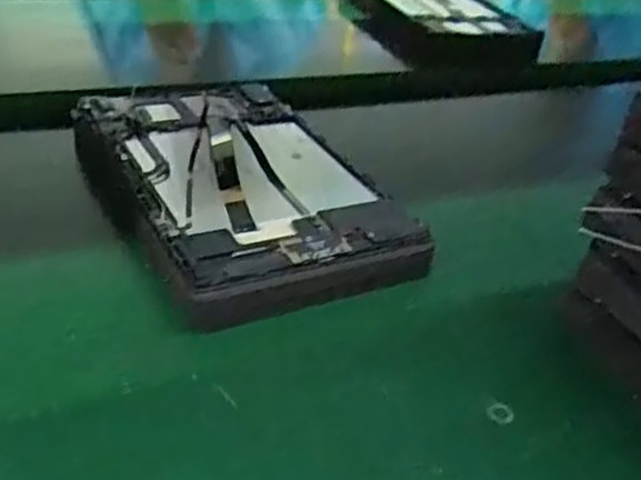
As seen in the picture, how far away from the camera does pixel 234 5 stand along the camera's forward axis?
1.248 metres

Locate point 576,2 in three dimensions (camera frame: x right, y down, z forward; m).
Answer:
(0.498, -0.462, 1.422)

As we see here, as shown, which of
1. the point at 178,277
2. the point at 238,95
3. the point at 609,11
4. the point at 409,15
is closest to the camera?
the point at 178,277

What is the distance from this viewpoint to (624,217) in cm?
35.6

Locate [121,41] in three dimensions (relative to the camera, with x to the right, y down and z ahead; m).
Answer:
(-0.349, -0.348, 1.278)

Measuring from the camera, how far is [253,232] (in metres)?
0.418

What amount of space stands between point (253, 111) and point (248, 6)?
0.734 meters

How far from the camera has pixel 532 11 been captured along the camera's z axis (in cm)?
156.0

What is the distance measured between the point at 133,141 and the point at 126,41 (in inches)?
33.96

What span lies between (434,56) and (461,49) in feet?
0.114

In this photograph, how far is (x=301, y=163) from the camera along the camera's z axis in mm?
516

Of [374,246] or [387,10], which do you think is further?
[387,10]

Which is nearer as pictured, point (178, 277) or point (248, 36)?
point (178, 277)

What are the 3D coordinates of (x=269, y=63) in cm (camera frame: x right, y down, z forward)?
(-8.9, -30.8, 127.4)

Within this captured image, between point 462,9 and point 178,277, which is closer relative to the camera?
point 178,277

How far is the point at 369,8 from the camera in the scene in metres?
0.903

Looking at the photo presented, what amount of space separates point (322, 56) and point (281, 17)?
97 millimetres

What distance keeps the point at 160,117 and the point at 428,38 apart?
0.389 m

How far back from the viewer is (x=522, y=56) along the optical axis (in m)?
0.855

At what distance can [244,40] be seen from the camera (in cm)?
126.5

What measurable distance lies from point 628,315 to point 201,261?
219mm

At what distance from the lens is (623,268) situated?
0.362 meters

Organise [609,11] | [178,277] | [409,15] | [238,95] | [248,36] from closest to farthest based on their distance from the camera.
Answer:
1. [178,277]
2. [238,95]
3. [409,15]
4. [248,36]
5. [609,11]
